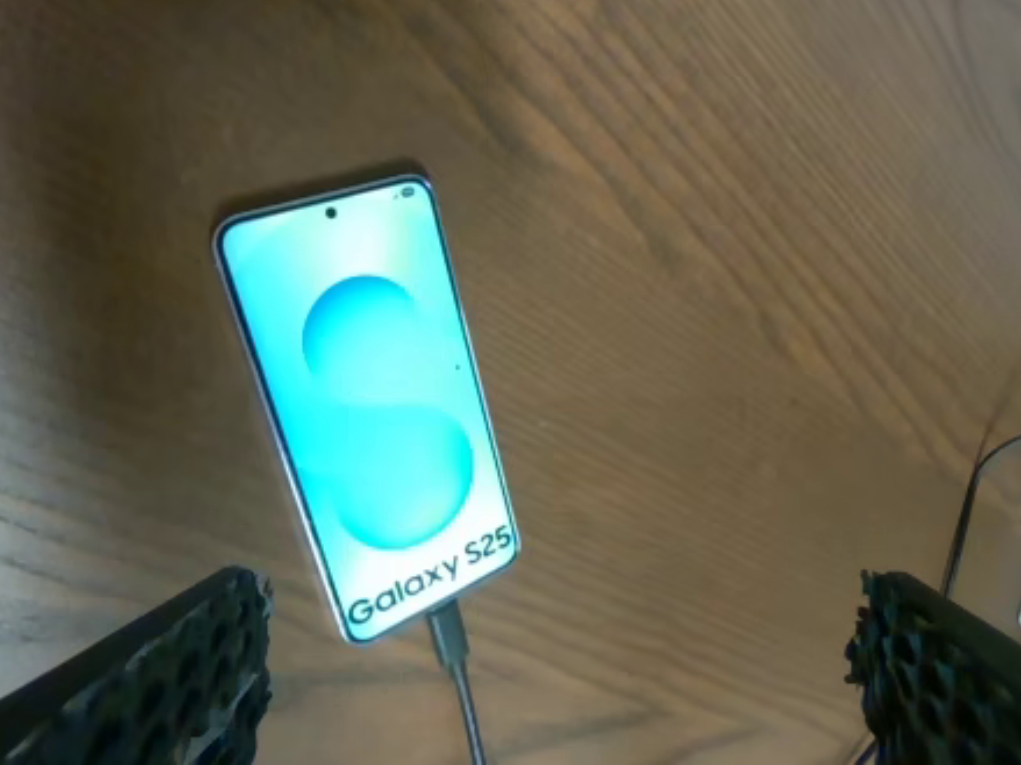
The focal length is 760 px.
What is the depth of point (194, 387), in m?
0.217
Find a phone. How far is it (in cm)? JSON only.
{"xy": [333, 261], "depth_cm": 22.8}
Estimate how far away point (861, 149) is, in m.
0.392
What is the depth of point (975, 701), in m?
0.070
